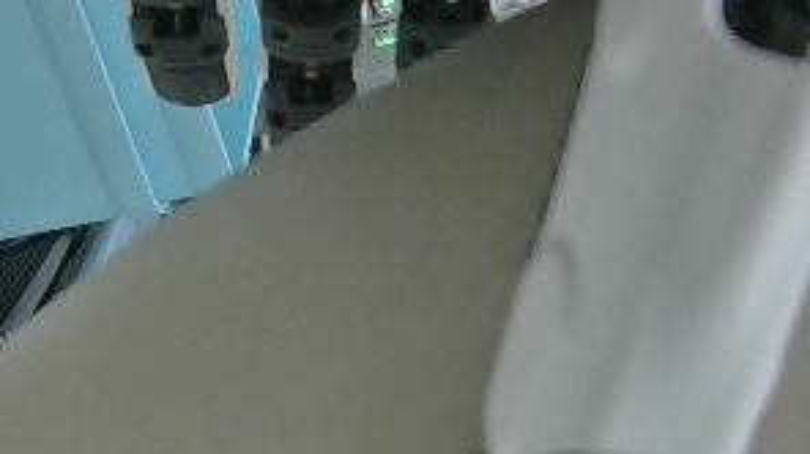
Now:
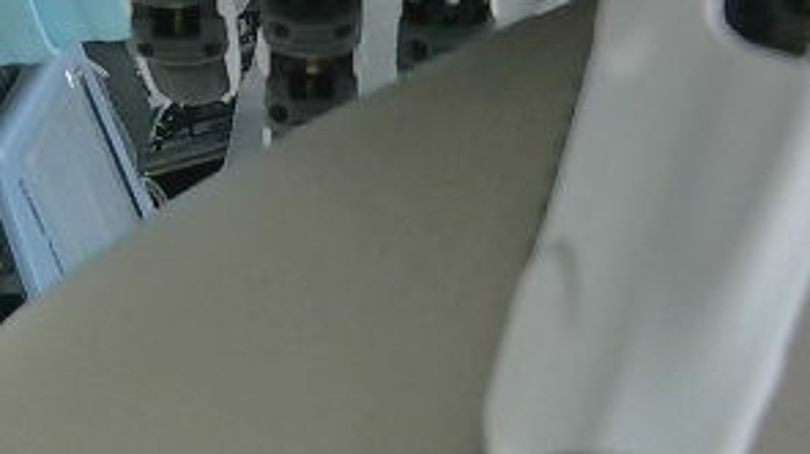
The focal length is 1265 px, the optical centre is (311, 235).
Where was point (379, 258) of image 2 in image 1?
moved
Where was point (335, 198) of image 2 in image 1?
moved
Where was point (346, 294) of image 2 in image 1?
moved
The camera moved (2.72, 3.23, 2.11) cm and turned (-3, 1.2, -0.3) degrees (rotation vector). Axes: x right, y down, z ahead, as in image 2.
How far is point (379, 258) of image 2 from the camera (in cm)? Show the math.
Same point in image 1: it moved, so can't triangulate
Depth ≈ 11.4 cm
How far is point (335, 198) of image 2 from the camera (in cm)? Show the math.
Same point in image 1: it moved, so can't triangulate
Depth ≈ 11.6 cm
